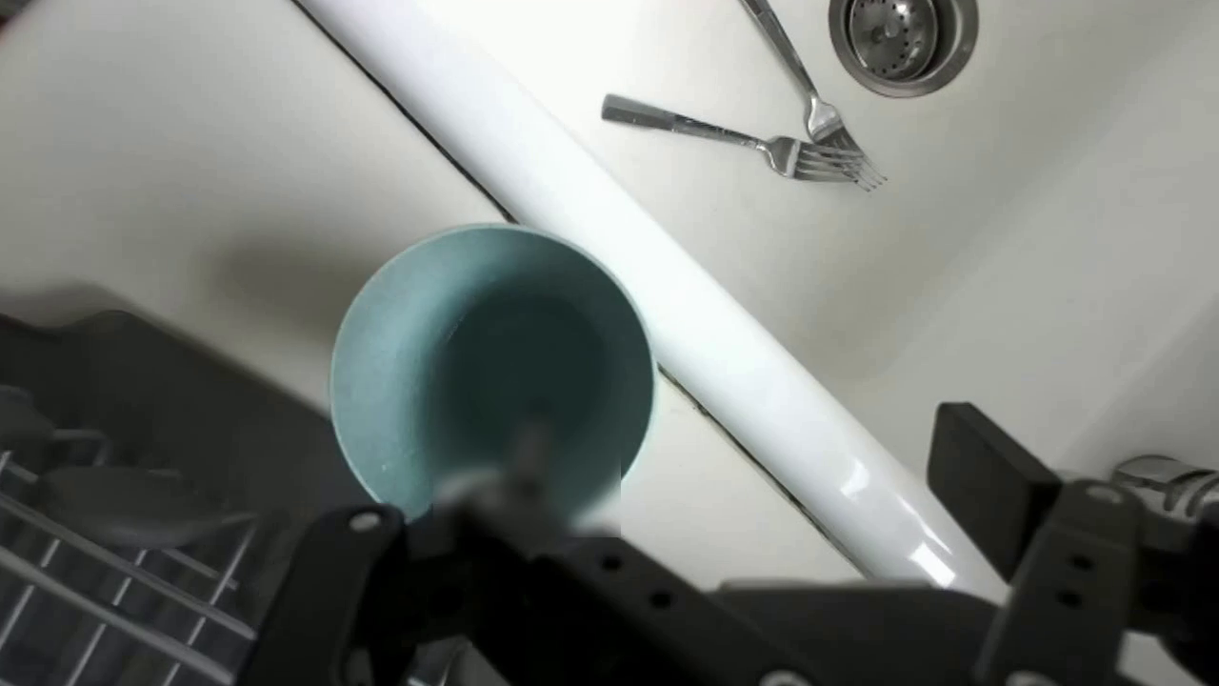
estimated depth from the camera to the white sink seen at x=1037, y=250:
49 centimeters.
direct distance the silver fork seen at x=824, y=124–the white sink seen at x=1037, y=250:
17 centimeters.
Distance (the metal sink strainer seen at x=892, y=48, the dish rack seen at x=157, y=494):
55 centimeters.
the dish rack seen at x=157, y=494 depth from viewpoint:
21 centimeters.
